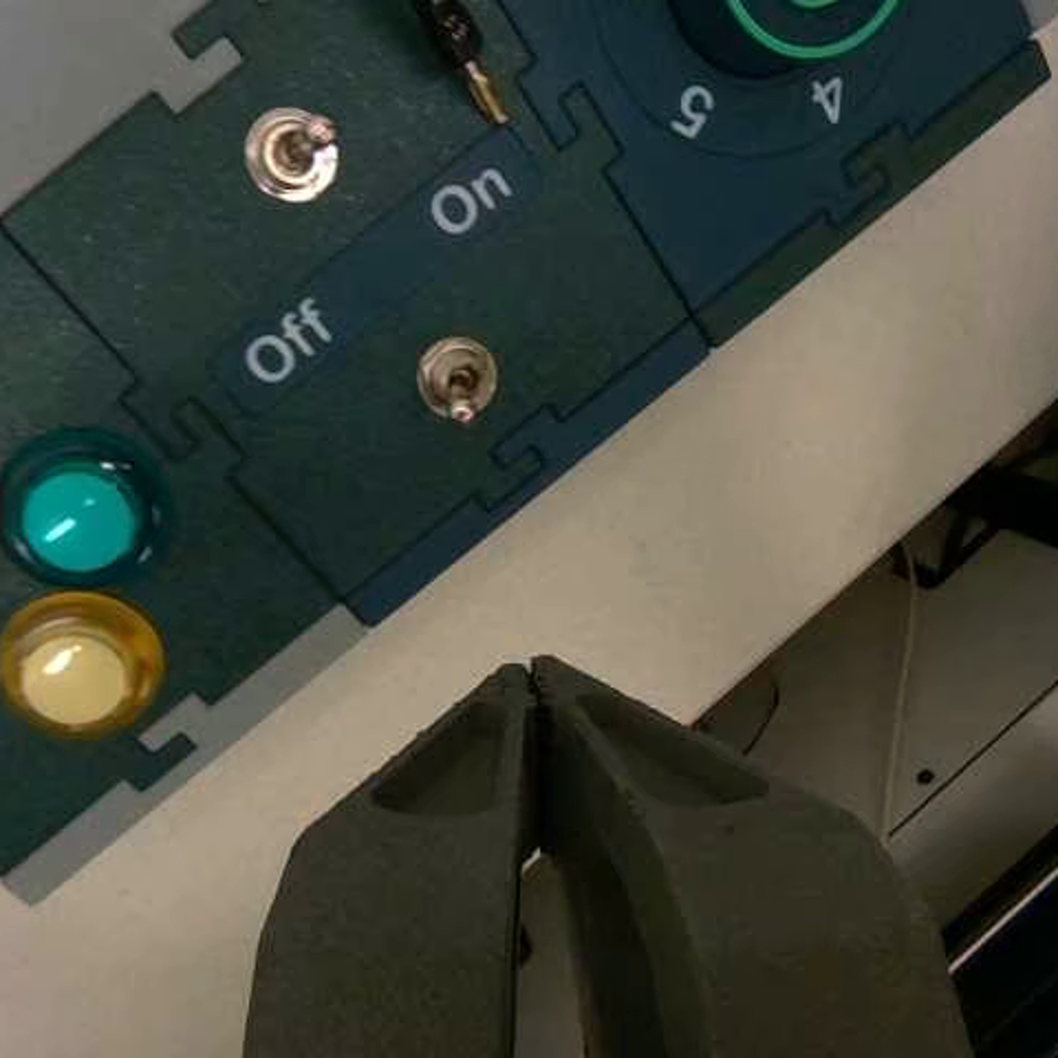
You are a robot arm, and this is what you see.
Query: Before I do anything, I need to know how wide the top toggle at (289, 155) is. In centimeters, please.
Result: ~1.7cm
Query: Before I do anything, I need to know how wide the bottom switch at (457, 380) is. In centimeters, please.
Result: ~1.7cm
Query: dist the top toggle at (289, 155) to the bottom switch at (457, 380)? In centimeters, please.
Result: ~5.5cm
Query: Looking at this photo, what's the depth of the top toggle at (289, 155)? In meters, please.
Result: ~0.181m
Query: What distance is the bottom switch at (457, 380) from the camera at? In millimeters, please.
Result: ~201mm
